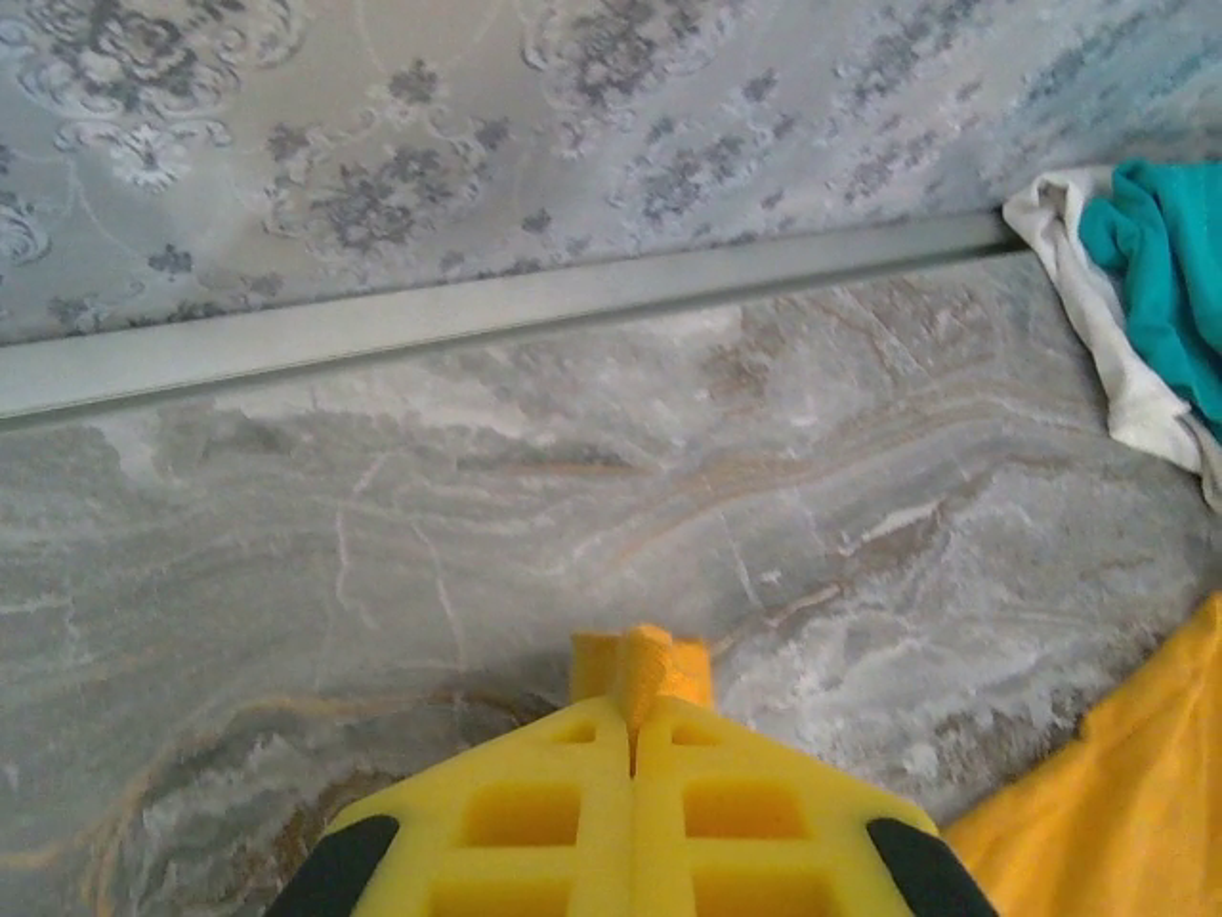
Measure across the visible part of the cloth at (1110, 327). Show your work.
Physical size ≈ 17.2 cm
Endpoints: (1048, 173), (1162, 456)
Size in pixels = sqrt((1162 - 1048)^2 + (456 - 173)^2) = 305 px
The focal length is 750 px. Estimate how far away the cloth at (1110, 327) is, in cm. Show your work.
Distance = focal length * physical size / size in pixels = 750 * 17.2 / 305 = 42.3 cm
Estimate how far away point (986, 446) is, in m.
0.353
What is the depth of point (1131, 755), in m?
0.309
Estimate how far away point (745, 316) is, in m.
0.314
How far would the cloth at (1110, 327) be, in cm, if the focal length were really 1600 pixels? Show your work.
Distance = focal length * physical size / size in pixels = 1600 * 17.2 / 305 = 90.2 cm
